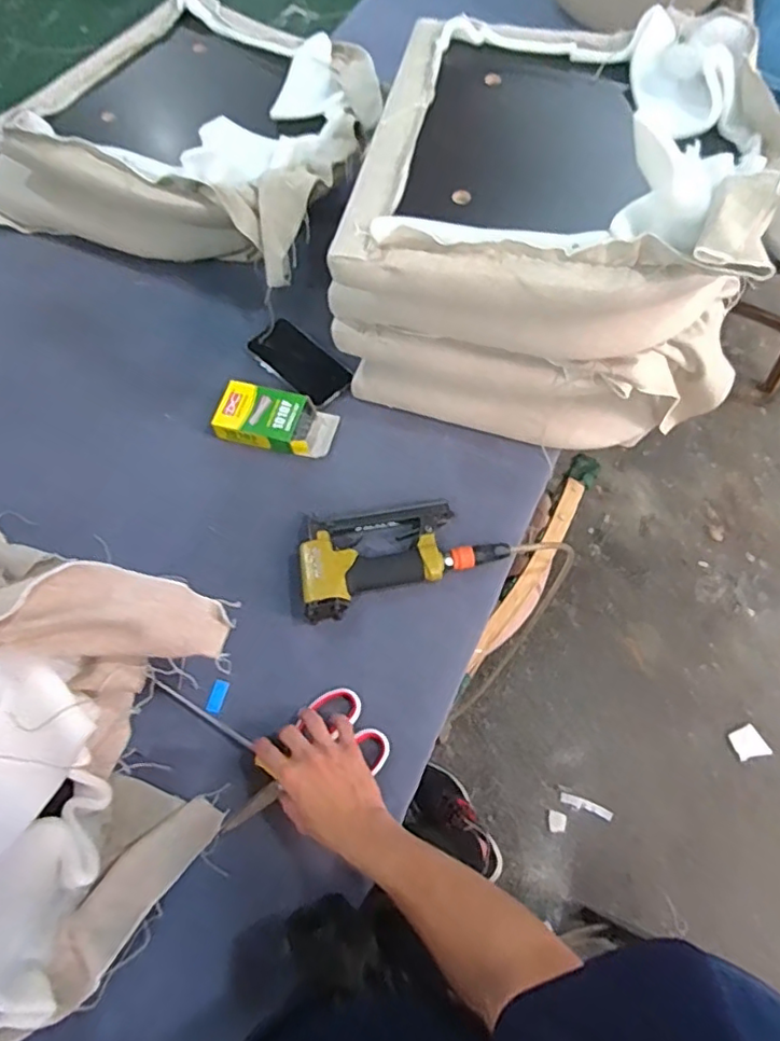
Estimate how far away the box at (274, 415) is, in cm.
86.1
